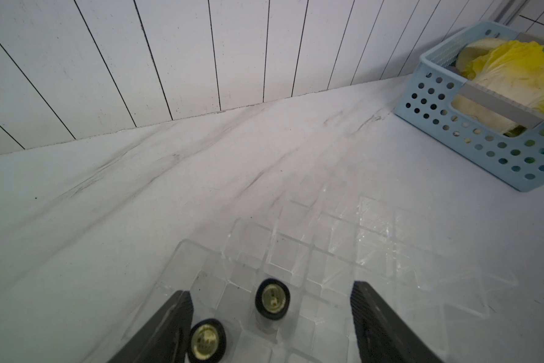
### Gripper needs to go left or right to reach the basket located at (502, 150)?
Easy: right.

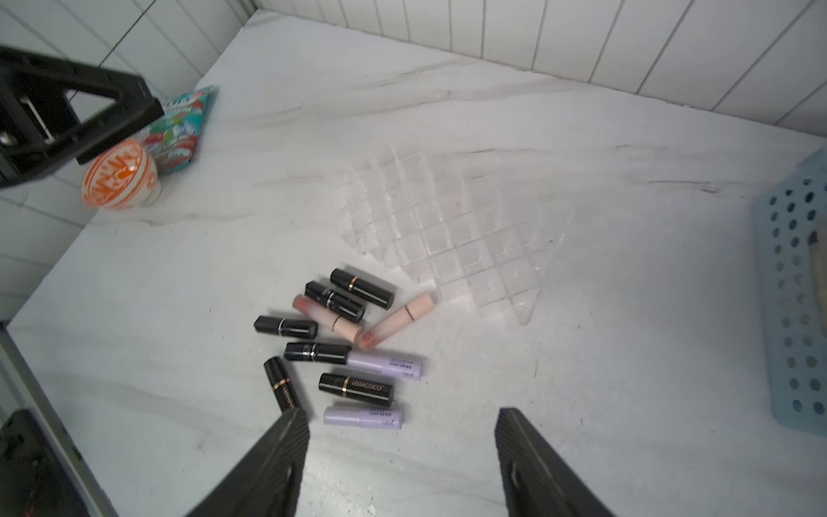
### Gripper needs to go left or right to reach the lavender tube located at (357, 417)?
Easy: left.

